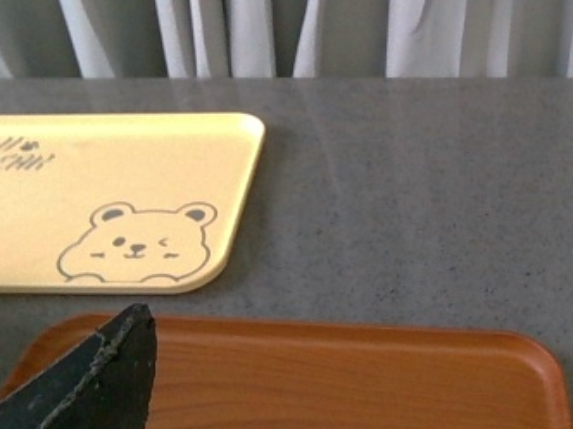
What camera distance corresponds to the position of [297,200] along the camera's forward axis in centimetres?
53.5

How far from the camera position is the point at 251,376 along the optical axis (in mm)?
400

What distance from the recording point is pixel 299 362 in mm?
405

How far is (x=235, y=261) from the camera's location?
0.487m

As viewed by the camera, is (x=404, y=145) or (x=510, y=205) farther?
(x=404, y=145)

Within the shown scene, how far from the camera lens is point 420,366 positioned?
39.1 centimetres

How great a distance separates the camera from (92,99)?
70.8 cm

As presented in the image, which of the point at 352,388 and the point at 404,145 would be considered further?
the point at 404,145

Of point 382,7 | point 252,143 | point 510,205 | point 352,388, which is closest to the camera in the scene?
point 352,388

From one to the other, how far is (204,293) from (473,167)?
239 mm

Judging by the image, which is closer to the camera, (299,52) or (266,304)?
(266,304)

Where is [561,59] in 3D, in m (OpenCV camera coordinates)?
(0.276, -0.156, 0.654)

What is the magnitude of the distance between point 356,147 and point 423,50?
14.3 centimetres

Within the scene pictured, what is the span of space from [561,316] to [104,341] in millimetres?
375

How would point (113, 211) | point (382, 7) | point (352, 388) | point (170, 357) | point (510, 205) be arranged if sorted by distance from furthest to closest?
point (382, 7) > point (113, 211) > point (510, 205) > point (170, 357) > point (352, 388)

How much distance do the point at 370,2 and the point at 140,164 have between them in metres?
0.267

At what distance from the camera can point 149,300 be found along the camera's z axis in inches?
18.30

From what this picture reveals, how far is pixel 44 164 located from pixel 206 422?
1.067 ft

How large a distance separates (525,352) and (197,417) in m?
0.185

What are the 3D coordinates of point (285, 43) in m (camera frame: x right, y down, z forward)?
(0.000, -0.174, 0.696)

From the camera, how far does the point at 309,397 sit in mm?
384

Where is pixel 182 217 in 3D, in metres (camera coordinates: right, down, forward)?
(-0.077, 0.002, 0.533)

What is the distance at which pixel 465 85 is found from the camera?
664 millimetres
